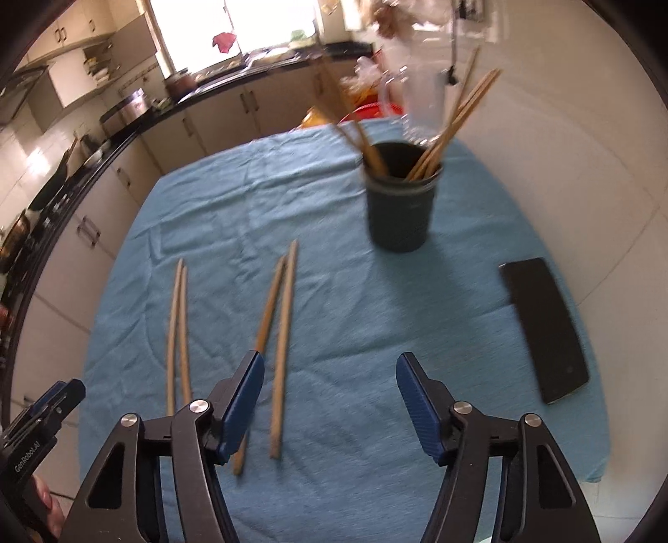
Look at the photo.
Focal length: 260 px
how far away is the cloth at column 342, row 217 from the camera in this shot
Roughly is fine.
32cm

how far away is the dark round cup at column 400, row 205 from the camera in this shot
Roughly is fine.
22cm

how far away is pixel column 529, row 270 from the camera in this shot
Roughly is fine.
23cm

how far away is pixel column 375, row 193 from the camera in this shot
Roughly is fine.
22cm

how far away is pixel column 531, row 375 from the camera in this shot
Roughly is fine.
18cm

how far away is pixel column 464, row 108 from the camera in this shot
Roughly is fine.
16cm

